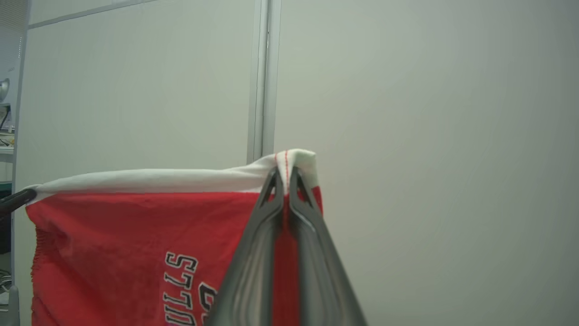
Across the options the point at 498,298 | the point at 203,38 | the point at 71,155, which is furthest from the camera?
the point at 71,155

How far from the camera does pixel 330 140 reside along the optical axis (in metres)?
0.518

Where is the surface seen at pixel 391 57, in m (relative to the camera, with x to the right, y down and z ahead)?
(0.229, -0.225, 0.483)

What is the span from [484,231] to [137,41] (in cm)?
97.5

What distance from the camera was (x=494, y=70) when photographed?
433 millimetres

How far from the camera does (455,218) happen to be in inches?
17.66

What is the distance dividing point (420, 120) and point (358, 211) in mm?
237

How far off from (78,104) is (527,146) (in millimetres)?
1156

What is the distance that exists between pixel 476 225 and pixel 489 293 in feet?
0.461

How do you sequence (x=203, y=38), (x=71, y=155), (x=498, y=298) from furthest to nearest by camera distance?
(x=71, y=155) → (x=203, y=38) → (x=498, y=298)

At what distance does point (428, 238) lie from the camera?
0.460 m

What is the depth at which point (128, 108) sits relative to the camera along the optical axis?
0.626 metres

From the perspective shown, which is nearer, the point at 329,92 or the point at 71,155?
the point at 329,92

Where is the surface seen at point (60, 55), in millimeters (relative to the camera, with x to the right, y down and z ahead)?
(-734, -338, 680)

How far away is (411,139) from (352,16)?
0.310 meters

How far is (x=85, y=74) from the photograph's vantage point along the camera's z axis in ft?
2.159

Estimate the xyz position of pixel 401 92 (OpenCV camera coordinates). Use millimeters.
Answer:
(247, -147, 479)

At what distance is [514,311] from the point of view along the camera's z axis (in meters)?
0.412

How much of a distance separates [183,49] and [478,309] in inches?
36.12

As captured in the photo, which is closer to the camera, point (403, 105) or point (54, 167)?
point (403, 105)

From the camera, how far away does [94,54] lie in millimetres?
651

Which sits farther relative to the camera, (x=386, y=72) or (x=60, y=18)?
(x=60, y=18)

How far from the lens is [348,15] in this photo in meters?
0.504
